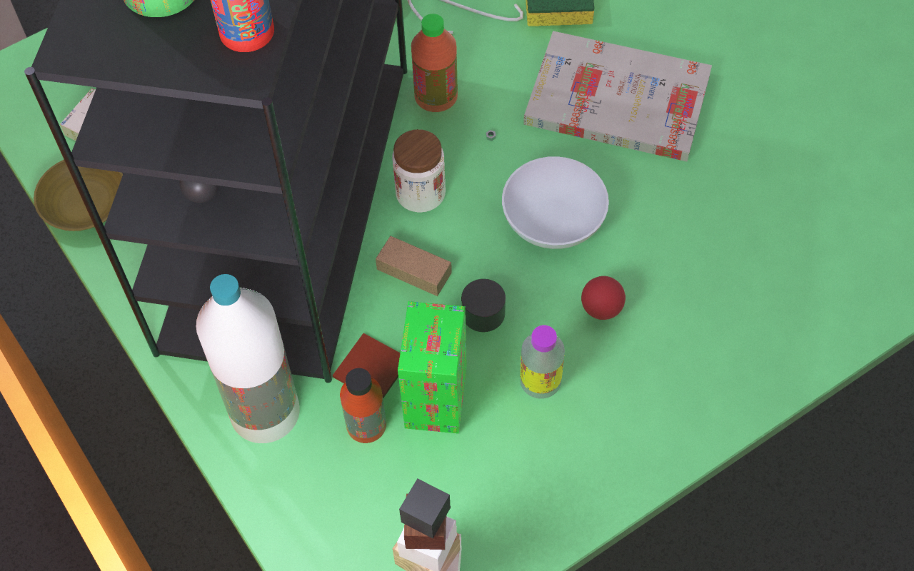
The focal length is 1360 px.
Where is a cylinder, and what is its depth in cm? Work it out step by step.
Position in the image: (483, 305)
Opposite edges: (483, 279), (483, 331)
Apparent size = 331 - 279 = 52 px
Physical size ≈ 6.7 cm
Depth = focal length * physical size / apparent size = 1360 * 6.7 / 52 = 175.2 cm
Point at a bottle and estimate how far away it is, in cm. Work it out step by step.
Position in the image: (542, 362)
Opposite edges: (520, 360), (562, 363)
Apparent size = sqrt((562 - 520)^2 + (363 - 360)^2) = 42 px
Physical size ≈ 5.1 cm
Depth = focal length * physical size / apparent size = 1360 * 5.1 / 42 = 165.1 cm
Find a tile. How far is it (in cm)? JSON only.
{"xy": [371, 360], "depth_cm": 173.7}
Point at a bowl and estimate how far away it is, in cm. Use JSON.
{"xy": [67, 200], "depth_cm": 187.3}
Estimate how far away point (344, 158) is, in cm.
172.1
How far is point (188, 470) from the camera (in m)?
2.56
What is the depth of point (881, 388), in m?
2.62
